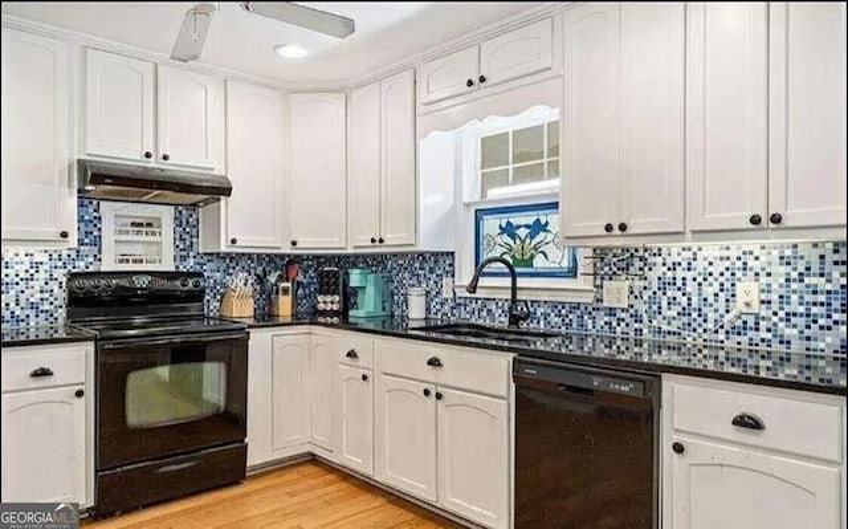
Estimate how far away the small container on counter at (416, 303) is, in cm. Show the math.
Edges: (416, 286), (416, 320)
True size: about 17.2 cm
Size in pixels = 320 - 286 = 34 px
Focal length: about 610 px
Depth = focal length * true size / size in pixels = 610 * 17.2 / 34 = 308.6 cm
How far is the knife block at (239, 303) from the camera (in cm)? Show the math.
Edges: (220, 304), (255, 304)
True size: about 18.6 cm
Size in pixels = 255 - 220 = 35 px
Depth = focal length * true size / size in pixels = 610 * 18.6 / 35 = 324.2 cm
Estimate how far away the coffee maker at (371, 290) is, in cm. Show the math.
Edges: (369, 269), (369, 318)
True size: about 26.0 cm
Size in pixels = 318 - 269 = 49 px
Depth = focal length * true size / size in pixels = 610 * 26.0 / 49 = 323.7 cm
